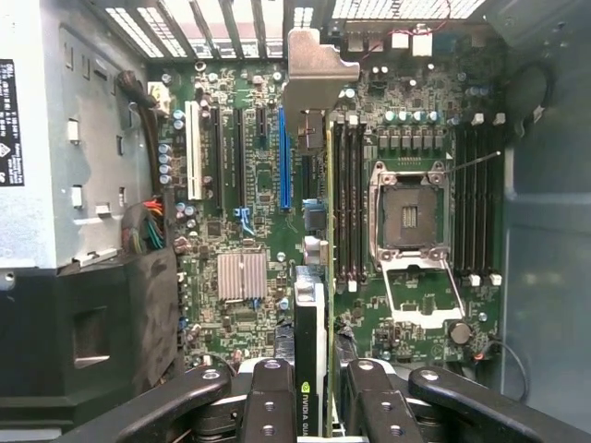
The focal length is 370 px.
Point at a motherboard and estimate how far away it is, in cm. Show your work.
Pixel: (419, 117)
Edge pixels: (175, 225), (501, 194)
Size in pixels = sqrt((501 - 175)**2 + (225 - 194)**2) = 327 px
Real size ~ 30.7 cm
Distance from the camera = focal length * real size / size in pixels = 370 * 30.7 / 327 = 34.7 cm
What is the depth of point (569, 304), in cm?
26.7
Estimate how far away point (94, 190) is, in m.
0.234
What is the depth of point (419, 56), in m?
0.305
